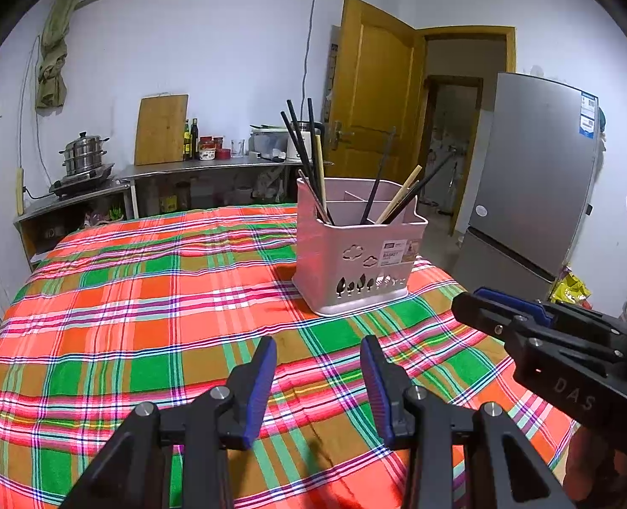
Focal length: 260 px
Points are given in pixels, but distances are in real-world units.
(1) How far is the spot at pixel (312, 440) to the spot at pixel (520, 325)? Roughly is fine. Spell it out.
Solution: Sixteen centimetres
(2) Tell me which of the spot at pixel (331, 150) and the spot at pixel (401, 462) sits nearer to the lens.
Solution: The spot at pixel (401, 462)
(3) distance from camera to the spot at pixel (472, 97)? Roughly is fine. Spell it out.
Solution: Two hundred thirty-six centimetres
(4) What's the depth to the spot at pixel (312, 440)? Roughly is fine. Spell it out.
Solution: Sixteen centimetres
